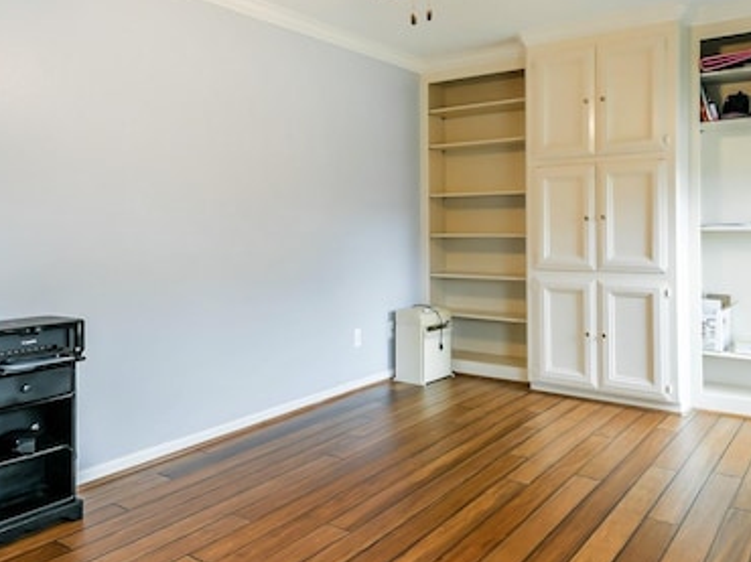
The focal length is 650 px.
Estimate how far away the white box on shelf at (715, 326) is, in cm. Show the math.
Endpoints: (717, 293), (717, 352)
Actual size ≈ 36.9 cm
Size in pixels = 352 − 293 = 59 px
Distance = focal length × actual size ÷ size in pixels = 650 × 36.9 ÷ 59 = 406.5 cm
